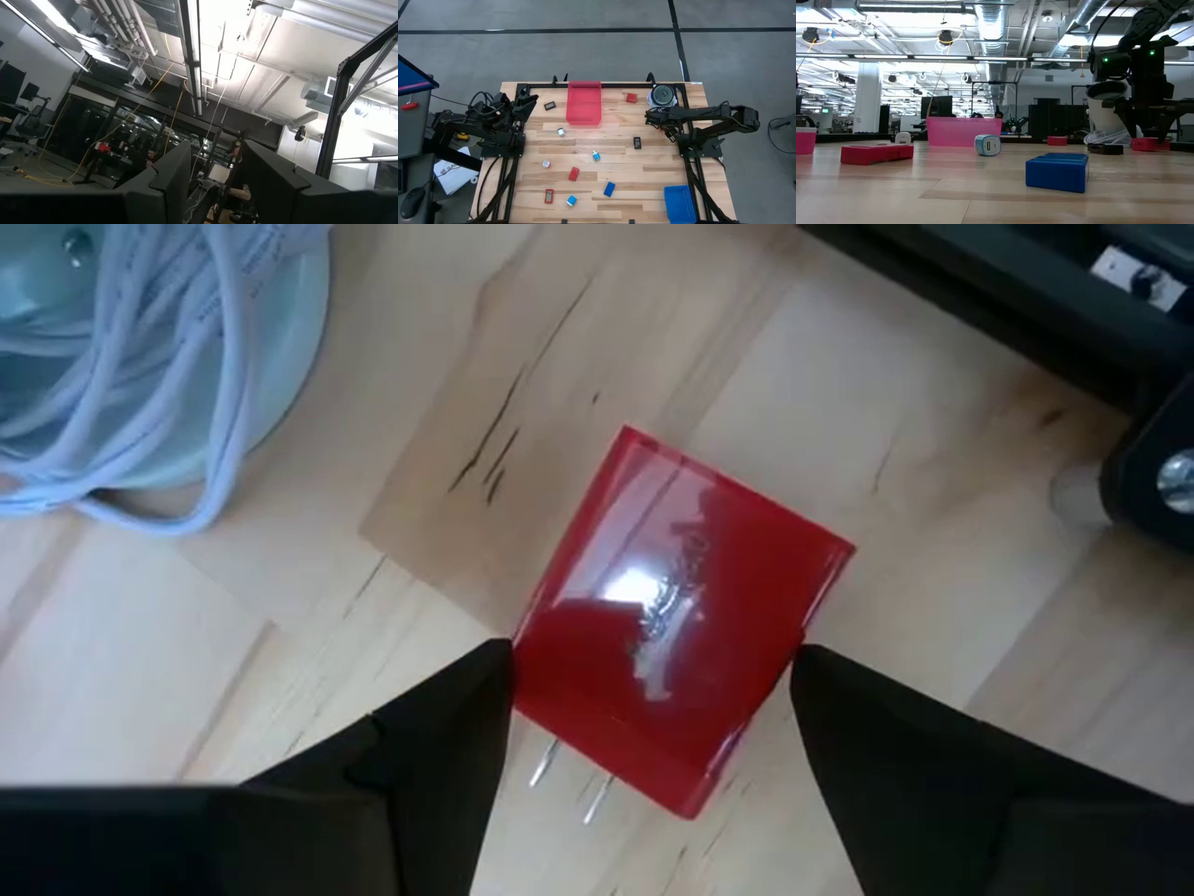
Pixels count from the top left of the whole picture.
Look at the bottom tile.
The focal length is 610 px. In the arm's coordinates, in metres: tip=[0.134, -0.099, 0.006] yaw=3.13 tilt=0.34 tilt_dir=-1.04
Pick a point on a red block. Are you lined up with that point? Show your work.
Red block: at (682, 628)
Spot straight below the gripper: (656, 665)
Error right in the picture ≈ 0.005 m
Error up in the picture ≈ 0.007 m
Picture right, in the arm's axes = (cos(yaw), sin(yaw)) = (cos(3.13), sin(3.13)) = (-1.000, 0.012)
Picture up, in the arm's axes = (-sin(yaw), cos(yaw)) = (-0.012, -1.000)
Move = error right · picture right + error up · picture up = 0.005 · (-1.000, 0.012) + 0.007 · (-0.012, -1.000) = (-0.005, -0.007) m
New position = tip + move = (0.134, -0.099) + (-0.005, -0.007) = (0.129, -0.106) m
Length of the move = √((-0.005)² + (-0.007)²) = 0.009 m
Lined up (within 0.02 m)? 0.009 < 0.02, so yes
